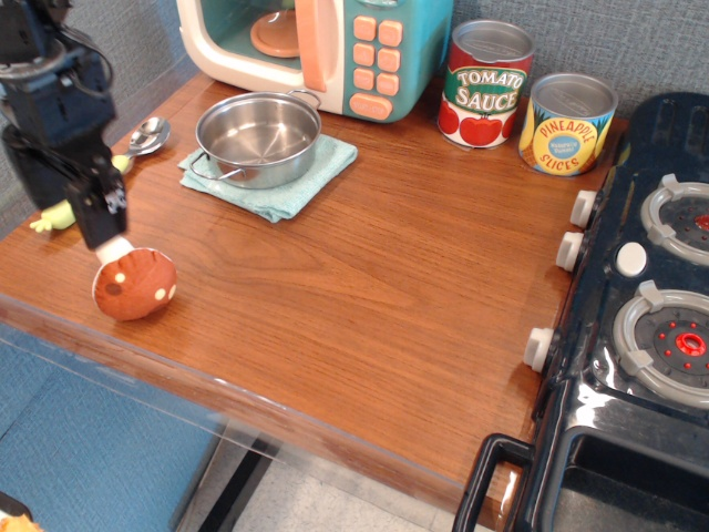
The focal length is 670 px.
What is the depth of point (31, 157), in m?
0.399
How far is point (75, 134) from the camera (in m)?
0.365
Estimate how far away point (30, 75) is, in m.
0.328
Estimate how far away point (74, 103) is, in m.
0.359
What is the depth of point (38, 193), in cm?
41.4
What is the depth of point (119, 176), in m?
0.371
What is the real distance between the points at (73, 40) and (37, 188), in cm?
10.5
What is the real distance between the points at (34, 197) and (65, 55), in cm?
10.8
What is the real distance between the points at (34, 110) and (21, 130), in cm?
3.0
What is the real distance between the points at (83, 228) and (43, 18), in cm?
11.3
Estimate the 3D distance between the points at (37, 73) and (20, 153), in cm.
7.8
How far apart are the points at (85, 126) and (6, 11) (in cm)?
7.3
